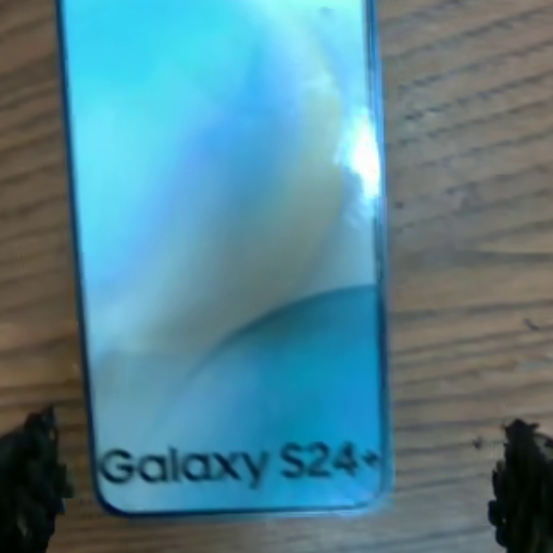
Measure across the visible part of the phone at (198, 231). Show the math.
Real size ≈ 7.3 cm
Endpoints: (74, 236), (384, 224)
Size in the image = √((384 - 74)² + (236 - 224)²) = 310 px
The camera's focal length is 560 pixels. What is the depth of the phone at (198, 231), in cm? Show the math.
Depth = focal length · real size / size in the image = 560 · 7.3 / 310 = 13.2 cm
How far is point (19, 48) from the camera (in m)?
0.138
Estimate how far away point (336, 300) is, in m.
0.131
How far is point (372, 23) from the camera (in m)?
0.127
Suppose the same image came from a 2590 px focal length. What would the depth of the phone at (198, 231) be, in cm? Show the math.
Depth = focal length · real size / size in the image = 2590 · 7.3 / 310 = 61.0 cm
